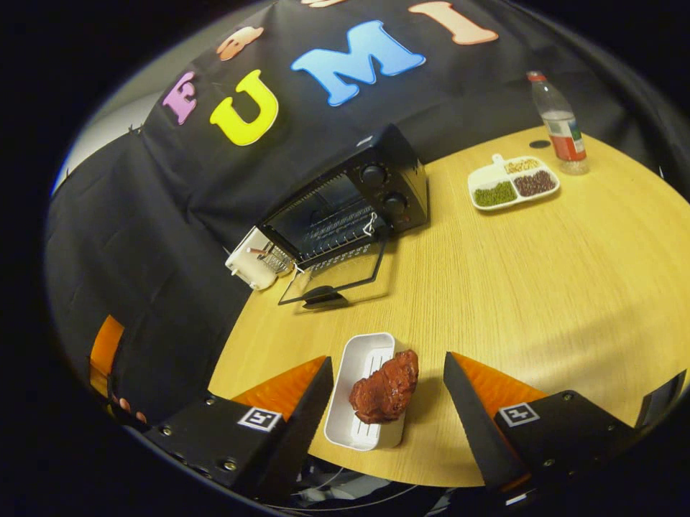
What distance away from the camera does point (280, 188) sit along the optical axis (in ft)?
2.744

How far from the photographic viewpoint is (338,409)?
7.86 inches

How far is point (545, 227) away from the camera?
0.685 feet

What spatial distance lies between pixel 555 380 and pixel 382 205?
0.362m

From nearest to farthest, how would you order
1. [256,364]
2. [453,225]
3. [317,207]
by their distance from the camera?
[453,225] < [256,364] < [317,207]

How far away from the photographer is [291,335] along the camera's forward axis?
17.04 inches

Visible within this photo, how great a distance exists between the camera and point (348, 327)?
338 millimetres

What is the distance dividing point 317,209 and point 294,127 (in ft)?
1.151

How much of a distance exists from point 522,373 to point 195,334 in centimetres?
140.5

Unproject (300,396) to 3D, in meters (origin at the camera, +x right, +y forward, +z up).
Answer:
(-0.025, 0.092, -0.075)

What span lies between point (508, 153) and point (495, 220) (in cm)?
27.1

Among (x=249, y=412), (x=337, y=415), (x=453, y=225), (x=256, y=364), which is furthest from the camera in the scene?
(x=256, y=364)

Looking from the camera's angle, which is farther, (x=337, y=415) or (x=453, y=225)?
(x=453, y=225)

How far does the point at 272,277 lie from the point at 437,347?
590 millimetres

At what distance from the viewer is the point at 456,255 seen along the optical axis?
0.959 ft

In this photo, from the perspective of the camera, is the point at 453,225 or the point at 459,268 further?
the point at 453,225

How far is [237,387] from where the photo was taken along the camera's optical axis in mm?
434

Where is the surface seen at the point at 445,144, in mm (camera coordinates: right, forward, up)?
(268, 538, 373)

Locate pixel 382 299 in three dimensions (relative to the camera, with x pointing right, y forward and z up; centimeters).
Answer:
(5.4, 33.6, -6.9)

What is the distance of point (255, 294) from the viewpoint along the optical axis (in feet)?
2.642

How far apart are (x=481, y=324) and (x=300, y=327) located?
336 millimetres

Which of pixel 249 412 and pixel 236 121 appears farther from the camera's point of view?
pixel 236 121

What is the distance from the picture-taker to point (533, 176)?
0.255 m
